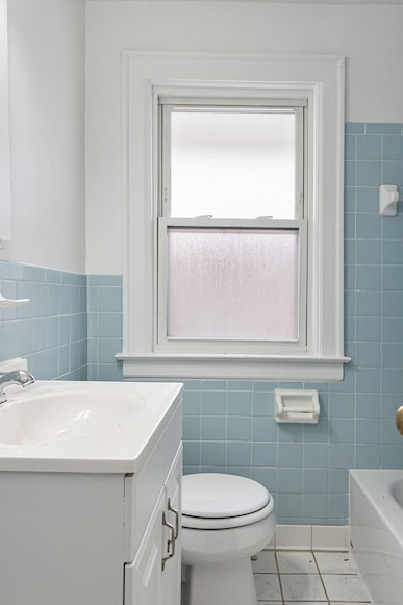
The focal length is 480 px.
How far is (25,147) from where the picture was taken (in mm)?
1515

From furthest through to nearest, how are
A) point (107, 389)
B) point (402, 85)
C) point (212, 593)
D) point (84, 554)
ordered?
point (402, 85) → point (212, 593) → point (107, 389) → point (84, 554)

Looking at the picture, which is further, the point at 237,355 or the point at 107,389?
the point at 237,355

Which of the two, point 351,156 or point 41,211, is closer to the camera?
point 41,211

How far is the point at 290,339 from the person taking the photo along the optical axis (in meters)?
2.16

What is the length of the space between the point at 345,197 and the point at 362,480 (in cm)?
123

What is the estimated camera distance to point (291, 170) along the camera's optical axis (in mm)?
2199

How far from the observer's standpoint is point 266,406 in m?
2.09

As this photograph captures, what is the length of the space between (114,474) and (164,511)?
39 centimetres

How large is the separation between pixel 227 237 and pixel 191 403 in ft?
2.52

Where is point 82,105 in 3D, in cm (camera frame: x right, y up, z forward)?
(-50, 84, 211)

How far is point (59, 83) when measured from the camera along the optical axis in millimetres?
1811

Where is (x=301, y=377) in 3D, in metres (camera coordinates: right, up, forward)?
(0.45, -0.33, 2.08)

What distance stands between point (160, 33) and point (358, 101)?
0.92 metres

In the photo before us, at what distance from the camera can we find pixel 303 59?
2.07 metres

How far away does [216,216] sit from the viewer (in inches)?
86.5

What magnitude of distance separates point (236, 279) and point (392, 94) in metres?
1.08

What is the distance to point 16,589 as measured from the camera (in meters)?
0.77

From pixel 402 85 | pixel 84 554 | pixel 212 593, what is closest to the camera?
pixel 84 554

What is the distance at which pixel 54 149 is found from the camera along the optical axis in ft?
5.78

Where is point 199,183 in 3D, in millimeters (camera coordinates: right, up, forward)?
(-3, 548, 2223)

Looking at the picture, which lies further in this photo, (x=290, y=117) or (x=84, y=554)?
(x=290, y=117)

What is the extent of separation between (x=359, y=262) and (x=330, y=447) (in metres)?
0.83
